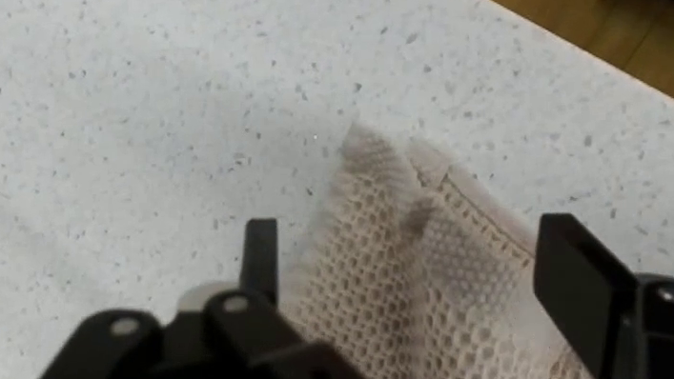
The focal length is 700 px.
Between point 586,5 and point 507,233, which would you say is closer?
point 507,233

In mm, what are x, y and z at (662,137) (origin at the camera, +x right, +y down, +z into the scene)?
(98, -16, 220)

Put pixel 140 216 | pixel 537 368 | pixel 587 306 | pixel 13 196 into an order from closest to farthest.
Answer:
1. pixel 587 306
2. pixel 537 368
3. pixel 140 216
4. pixel 13 196

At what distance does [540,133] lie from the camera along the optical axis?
232 mm

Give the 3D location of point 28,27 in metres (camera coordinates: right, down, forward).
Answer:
(-0.141, -0.074, 0.306)

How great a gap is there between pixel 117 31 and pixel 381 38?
117mm

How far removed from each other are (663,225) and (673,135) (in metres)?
0.027

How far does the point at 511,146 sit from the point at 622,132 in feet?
0.108

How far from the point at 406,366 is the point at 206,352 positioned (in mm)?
130

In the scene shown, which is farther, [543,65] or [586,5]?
[586,5]

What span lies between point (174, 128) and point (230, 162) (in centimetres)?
2.9

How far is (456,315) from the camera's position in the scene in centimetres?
23.1

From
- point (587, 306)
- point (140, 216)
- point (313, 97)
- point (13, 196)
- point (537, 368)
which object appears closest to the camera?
point (587, 306)

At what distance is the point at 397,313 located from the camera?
0.236 meters

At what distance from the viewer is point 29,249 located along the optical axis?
12.41 inches

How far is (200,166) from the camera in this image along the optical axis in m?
0.278

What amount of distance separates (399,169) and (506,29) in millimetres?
58

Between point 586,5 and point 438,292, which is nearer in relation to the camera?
point 438,292

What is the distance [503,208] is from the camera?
23.6cm

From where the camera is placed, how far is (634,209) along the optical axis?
0.223 metres

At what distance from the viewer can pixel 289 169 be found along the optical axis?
26.4 cm

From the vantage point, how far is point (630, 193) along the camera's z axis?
224 mm

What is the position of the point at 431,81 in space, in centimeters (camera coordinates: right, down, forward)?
(3.2, -3.7, 24.3)
